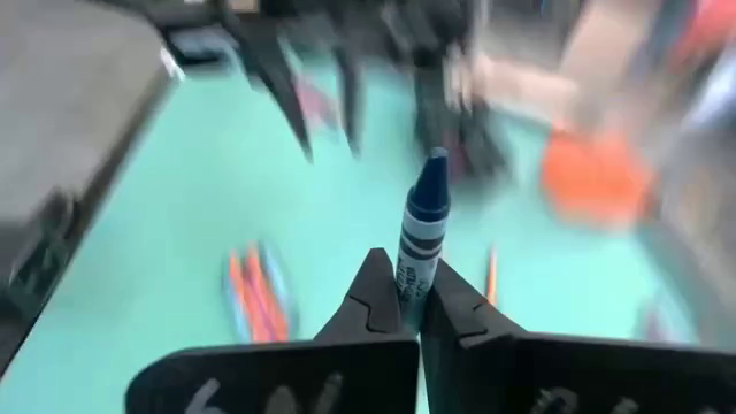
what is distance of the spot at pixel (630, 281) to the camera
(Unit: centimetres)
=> ~49cm
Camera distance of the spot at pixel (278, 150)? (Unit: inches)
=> ~17in
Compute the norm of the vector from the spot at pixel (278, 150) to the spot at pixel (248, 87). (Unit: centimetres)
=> ~12cm
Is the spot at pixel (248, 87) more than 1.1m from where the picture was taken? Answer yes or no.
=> no
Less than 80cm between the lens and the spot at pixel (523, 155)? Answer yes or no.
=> yes
